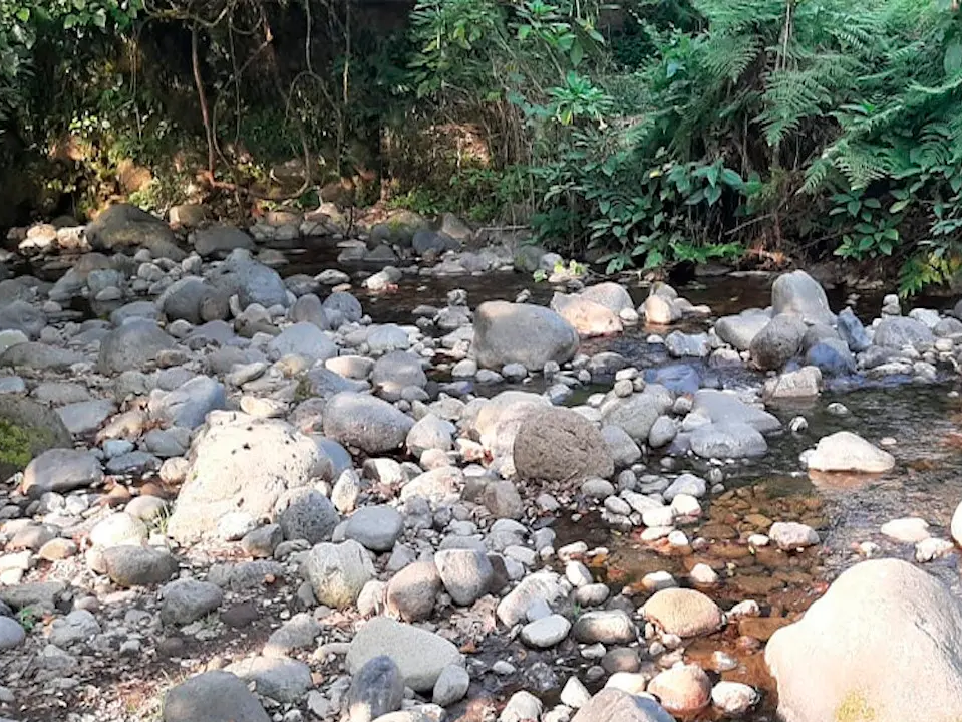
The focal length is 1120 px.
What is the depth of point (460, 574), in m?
3.521
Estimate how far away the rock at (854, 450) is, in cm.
470.7
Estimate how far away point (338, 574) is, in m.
3.514
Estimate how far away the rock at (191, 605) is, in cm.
334.0
